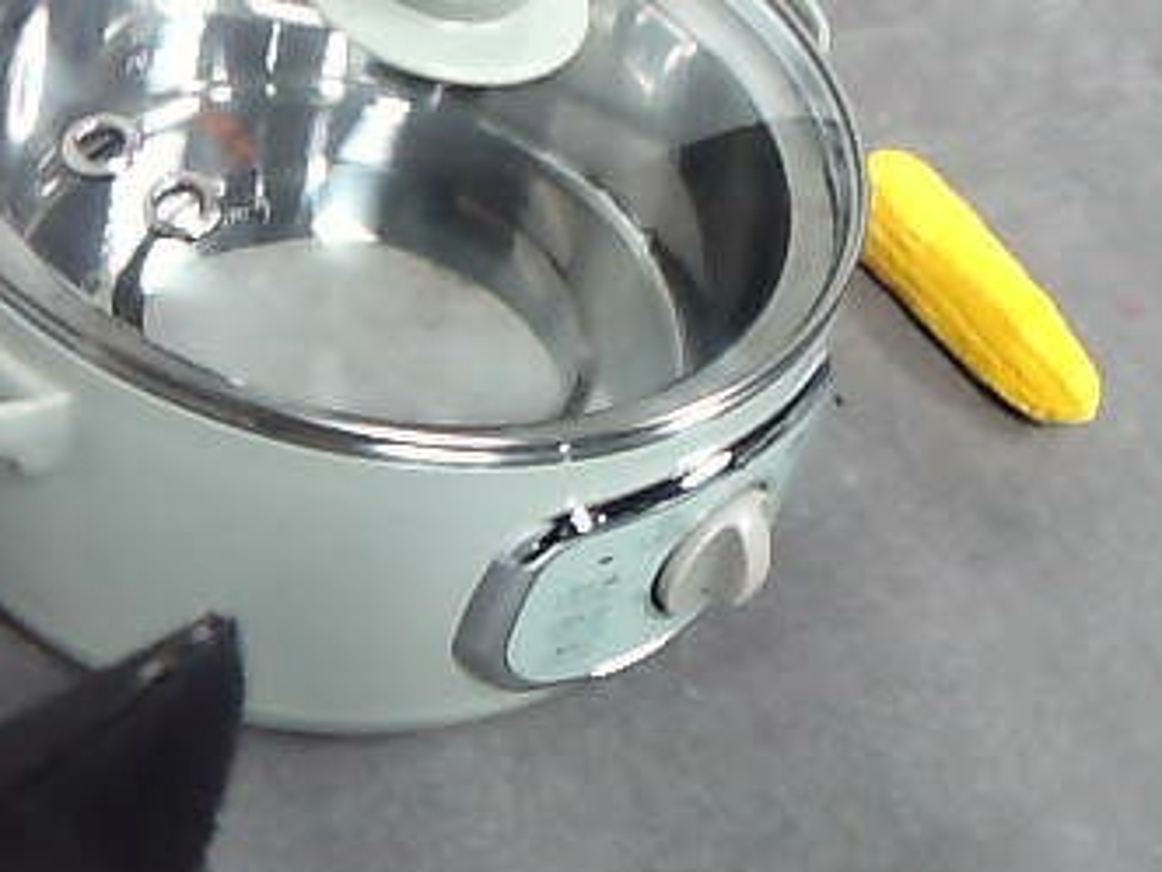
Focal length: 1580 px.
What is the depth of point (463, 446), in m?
0.327
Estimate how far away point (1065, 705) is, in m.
0.508
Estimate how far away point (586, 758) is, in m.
0.440
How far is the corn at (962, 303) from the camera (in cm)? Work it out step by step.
Real size: about 4.0 cm
Opposite edges: (932, 331), (1012, 258)
Size in the image = sqrt((1012 - 932)^2 + (331 - 258)^2) = 108 px
Depth = focal length * real size / size in the image = 1580 * 4.0 / 108 = 58.5 cm
